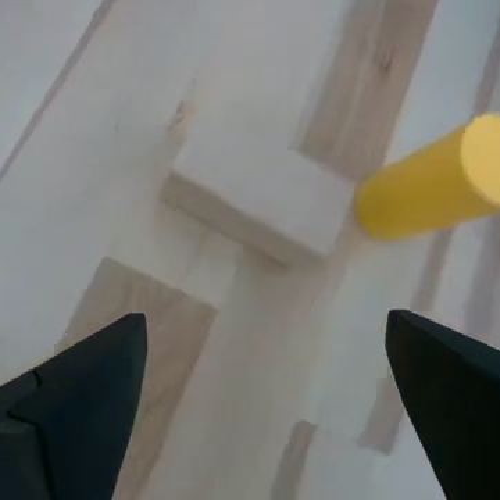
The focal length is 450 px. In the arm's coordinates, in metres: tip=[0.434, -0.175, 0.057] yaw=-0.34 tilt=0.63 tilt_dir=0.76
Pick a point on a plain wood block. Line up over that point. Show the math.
Plain wood block: at (254, 209)
Going straight down, the gripper lands at: (203, 337)
Error right in the image ~ 0.010 m
Error up in the image ~ 0.042 m
Image right, in the arm's axes = (cos(yaw), sin(yaw)) = (cos(-0.34), sin(-0.34)) = (0.943, -0.333)
Image up, in the arm's axes = (-sin(yaw), cos(yaw)) = (0.333, 0.943)
Move = error right * image right + error up * image up = 0.010 * (0.943, -0.333) + 0.042 * (0.333, 0.943) = (0.023, 0.036) m
Target = tip + move = (0.434, -0.175) + (0.023, 0.036) = (0.457, -0.139) m
Length of the move = sqrt(0.023**2 + 0.036**2) = 0.043 m
Lined up already (within 0.02 m)? 0.043 >= 0.02, so no
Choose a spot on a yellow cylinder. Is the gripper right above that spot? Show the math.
Yellow cylinder: at (443, 177)
Going straight down, the gripper lands at: (203, 337)
Error right in the image ~ 0.064 m
Error up in the image ~ 0.049 m
Image right, in the arm's axes = (cos(yaw), sin(yaw)) = (cos(-0.34), sin(-0.34)) = (0.943, -0.333)
Image up, in the arm's axes = (-sin(yaw), cos(yaw)) = (0.333, 0.943)
Move = error right * image right + error up * image up = 0.064 * (0.943, -0.333) + 0.049 * (0.333, 0.943) = (0.077, 0.025) m
Target = tip + move = (0.434, -0.175) + (0.077, 0.025) = (0.511, -0.150) m
Length of the move = sqrt(0.077**2 + 0.025**2) = 0.081 m
Lined up (within 0.02 m)? 0.081 >= 0.02, so no
